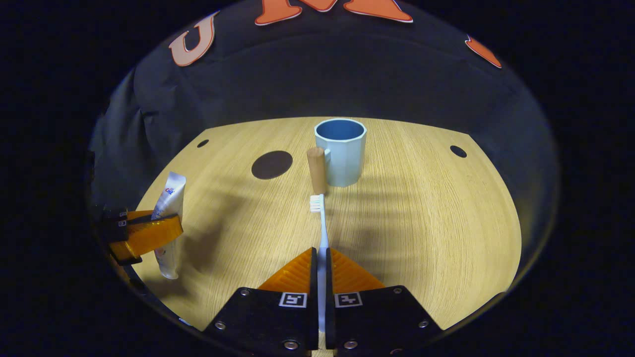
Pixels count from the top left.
What's the camera's distance to the blue cup seen at [343, 154]? Roughly is fine. Reply in plain English.
=> From the viewpoint of this photo, the blue cup seen at [343, 154] is 213 millimeters away.
Estimate depth: the dark round coaster seen at [272, 165]. Roughly is fine. Reply in plain English.
=> The dark round coaster seen at [272, 165] sits 331 millimeters from the camera.
From this vantage point, how far off is point [423, 149]? Roughly is fine. Reply in plain English.
=> The distance between the lens and point [423, 149] is 321 millimeters.
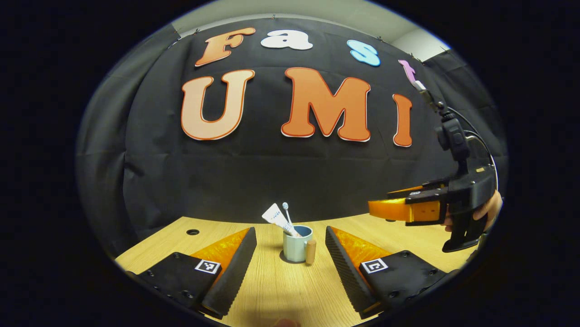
What's the camera's distance to the wooden handle seen at [311, 252]? Roughly is fine. Reply in plain English.
=> From the viewpoint of this photo, the wooden handle seen at [311, 252] is 319 millimeters away.
Estimate depth: the white toothpaste tube seen at [277, 217]. Roughly is fine. Reply in plain English.
=> The white toothpaste tube seen at [277, 217] sits 324 millimeters from the camera.
From this vantage point, how far off is point [365, 266]? Roughly is fine. Reply in plain English.
=> The distance between the lens and point [365, 266] is 60 millimeters.
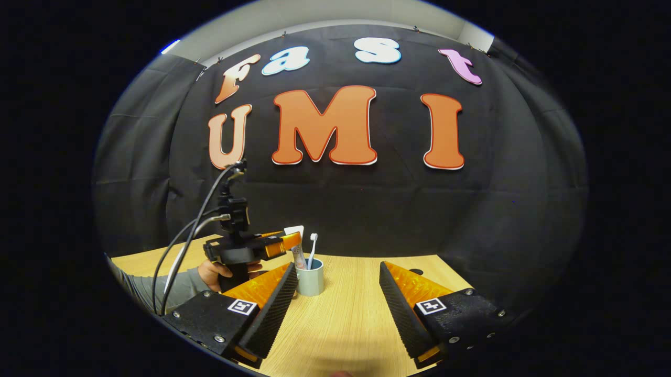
What's the camera's distance to the cup seen at [310, 284]? Roughly is fine. Reply in plain English.
=> From the viewpoint of this photo, the cup seen at [310, 284] is 351 millimeters away.
Estimate depth: point [425, 220]. Roughly is fine. Reply in plain English.
=> Point [425, 220] sits 517 millimeters from the camera.
From this vantage point, how far off is point [311, 129]? Roughly is fine. Reply in plain English.
=> The distance between the lens and point [311, 129] is 509 millimeters.
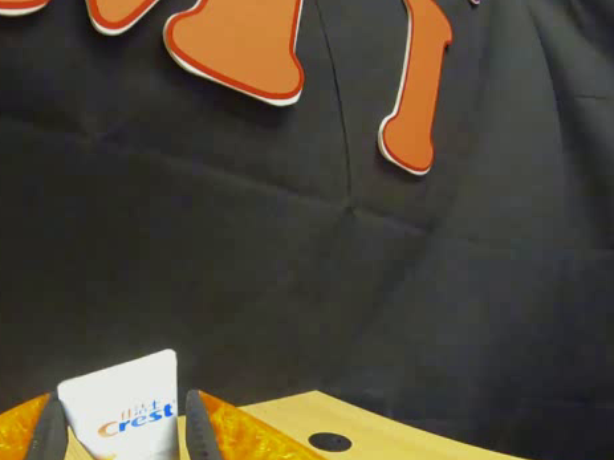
What's the camera's distance to the white toothpaste tube seen at [129, 440]? Roughly is fine. Reply in plain English.
=> From the viewpoint of this photo, the white toothpaste tube seen at [129, 440] is 117 millimeters away.
Estimate depth: point [106, 55]. Roughly is fine. Reply in plain English.
=> Point [106, 55] sits 275 millimeters from the camera.
From this vantage point, how far off is point [15, 143]? Roughly is fine. Reply in plain English.
=> The distance between the lens and point [15, 143] is 241 millimeters.
